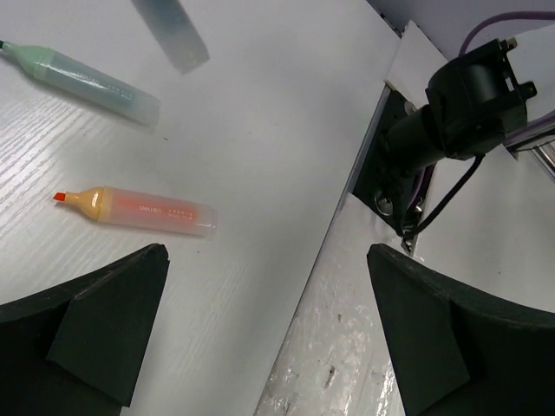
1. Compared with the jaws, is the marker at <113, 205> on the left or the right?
Left.
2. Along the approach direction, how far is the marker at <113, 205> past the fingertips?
Approx. 5.8 cm.
